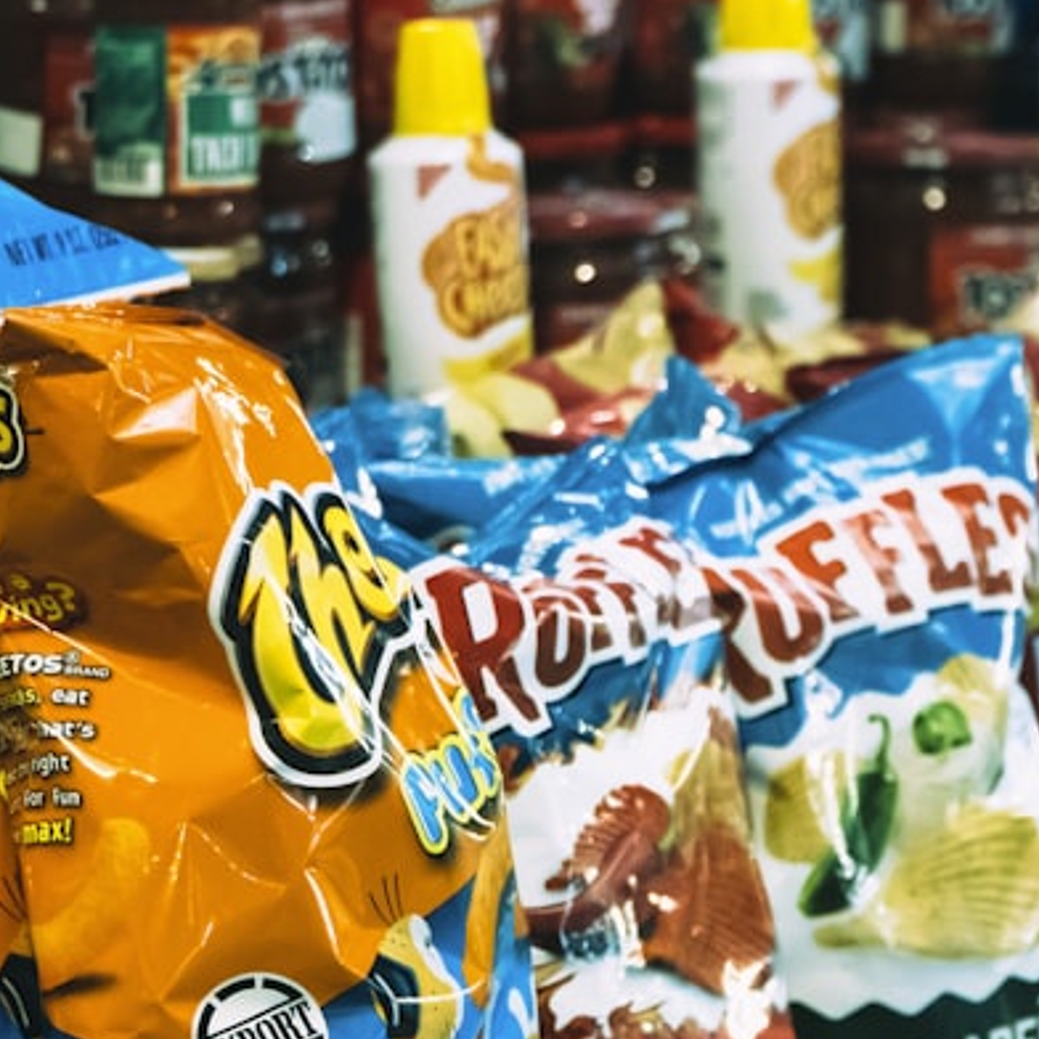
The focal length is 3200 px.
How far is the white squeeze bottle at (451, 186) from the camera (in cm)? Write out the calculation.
Endpoints: (434, 18), (456, 385)
Real size ≈ 19.0 cm
Apparent size = √((456 - 434)² + (385 - 18)²) = 368 px
Distance = focal length · real size / apparent size = 3200 · 19.0 / 368 = 165.2 cm
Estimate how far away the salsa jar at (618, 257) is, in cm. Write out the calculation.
Endpoints: (529, 268), (697, 268)
Real size ≈ 9.2 cm
Apparent size = 697 - 529 = 168 px
Distance = focal length · real size / apparent size = 3200 · 9.2 / 168 = 175.2 cm
